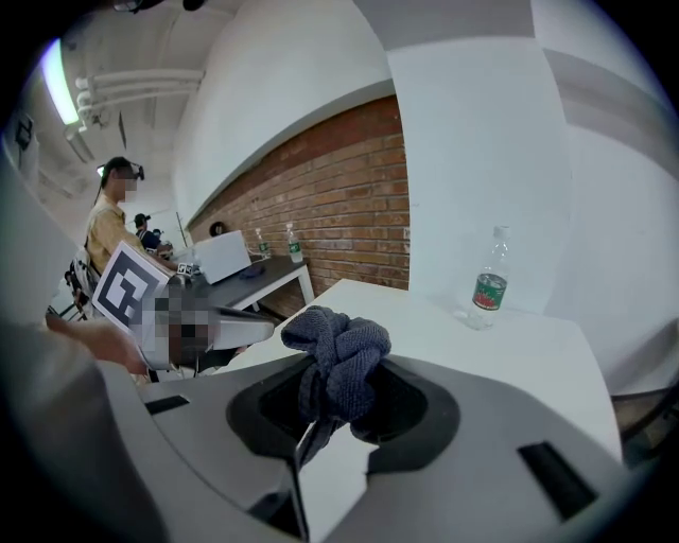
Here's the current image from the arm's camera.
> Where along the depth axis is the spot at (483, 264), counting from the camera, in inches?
12.6 inches
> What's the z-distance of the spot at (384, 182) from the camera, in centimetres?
55.6 centimetres
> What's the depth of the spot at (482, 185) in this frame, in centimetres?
26.2 centimetres
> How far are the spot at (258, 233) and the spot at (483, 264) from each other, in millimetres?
1216 millimetres
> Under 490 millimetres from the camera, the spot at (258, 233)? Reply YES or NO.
NO
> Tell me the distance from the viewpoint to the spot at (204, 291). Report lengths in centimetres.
72.2 centimetres
